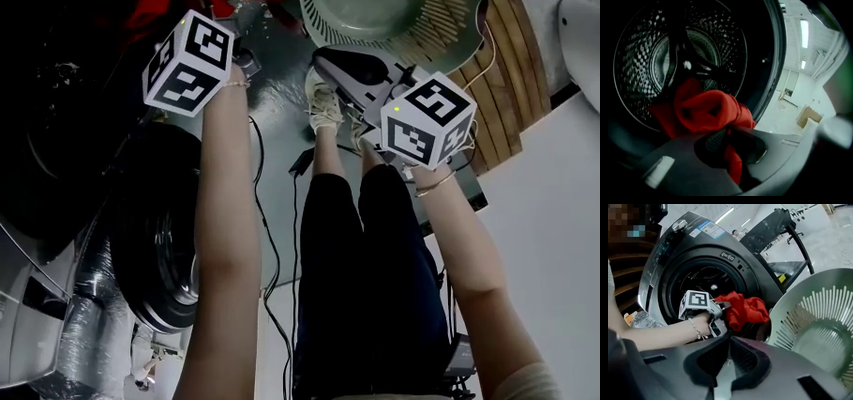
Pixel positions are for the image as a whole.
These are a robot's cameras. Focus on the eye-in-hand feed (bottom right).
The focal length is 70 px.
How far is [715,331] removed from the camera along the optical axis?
195 mm

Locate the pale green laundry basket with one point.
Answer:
(828, 317)

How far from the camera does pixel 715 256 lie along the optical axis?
0.246m

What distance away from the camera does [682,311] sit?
168 millimetres

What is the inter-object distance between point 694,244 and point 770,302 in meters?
0.436

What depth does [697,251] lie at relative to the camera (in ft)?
0.740

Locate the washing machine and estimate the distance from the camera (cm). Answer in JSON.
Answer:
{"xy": [680, 246], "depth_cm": 20.1}

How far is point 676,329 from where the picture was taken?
0.139 metres

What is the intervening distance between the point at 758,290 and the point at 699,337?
0.980 ft

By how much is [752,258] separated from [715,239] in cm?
16.6

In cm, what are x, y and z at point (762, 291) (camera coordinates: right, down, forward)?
(15.0, -4.9, 31.9)

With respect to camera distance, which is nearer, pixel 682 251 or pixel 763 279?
pixel 682 251

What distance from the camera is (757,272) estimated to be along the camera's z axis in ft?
0.947

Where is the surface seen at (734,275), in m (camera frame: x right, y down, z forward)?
(0.016, -0.110, 0.286)

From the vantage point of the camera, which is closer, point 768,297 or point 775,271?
point 768,297

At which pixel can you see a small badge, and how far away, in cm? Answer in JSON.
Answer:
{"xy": [727, 256], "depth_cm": 25.2}

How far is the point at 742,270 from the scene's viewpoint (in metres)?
0.279

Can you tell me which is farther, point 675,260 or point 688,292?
point 675,260

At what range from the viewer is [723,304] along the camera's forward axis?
0.792 feet

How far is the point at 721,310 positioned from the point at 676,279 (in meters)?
0.240
